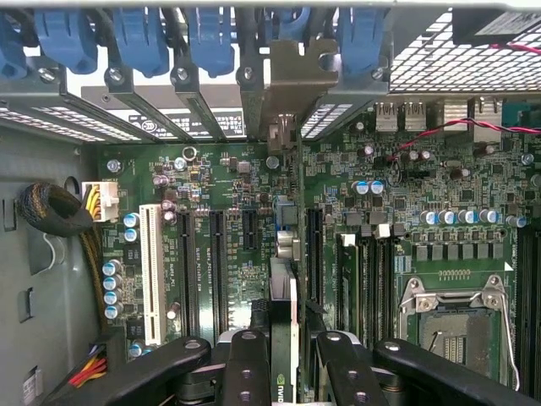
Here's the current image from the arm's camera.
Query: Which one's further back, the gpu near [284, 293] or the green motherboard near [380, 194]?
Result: the green motherboard
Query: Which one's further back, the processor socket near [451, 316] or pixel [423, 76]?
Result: the processor socket near [451, 316]
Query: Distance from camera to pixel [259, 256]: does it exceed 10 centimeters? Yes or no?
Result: yes
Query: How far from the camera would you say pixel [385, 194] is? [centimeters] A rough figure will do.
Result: ~22 centimeters
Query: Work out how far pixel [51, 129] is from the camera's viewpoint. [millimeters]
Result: ~154 millimeters
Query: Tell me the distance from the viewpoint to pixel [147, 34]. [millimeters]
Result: ~88 millimeters
